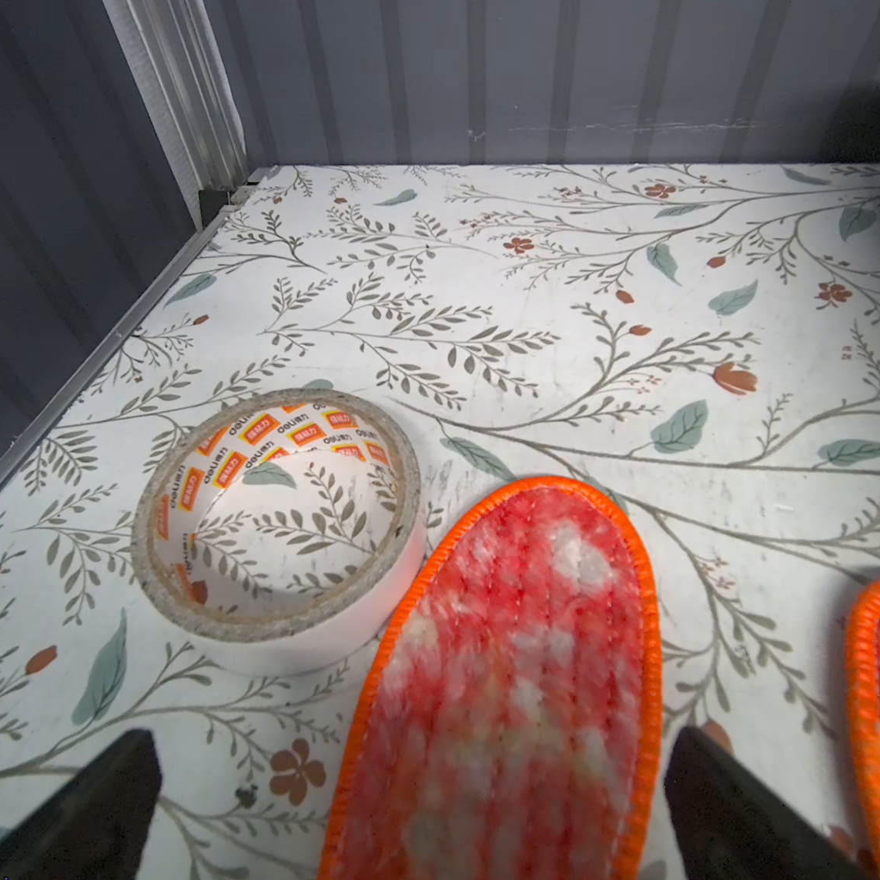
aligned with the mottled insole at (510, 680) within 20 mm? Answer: no
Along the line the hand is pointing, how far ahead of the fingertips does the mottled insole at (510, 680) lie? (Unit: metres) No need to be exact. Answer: around 0.04 m
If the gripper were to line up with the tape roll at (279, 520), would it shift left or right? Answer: left
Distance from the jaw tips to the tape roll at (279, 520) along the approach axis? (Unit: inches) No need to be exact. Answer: around 4 in
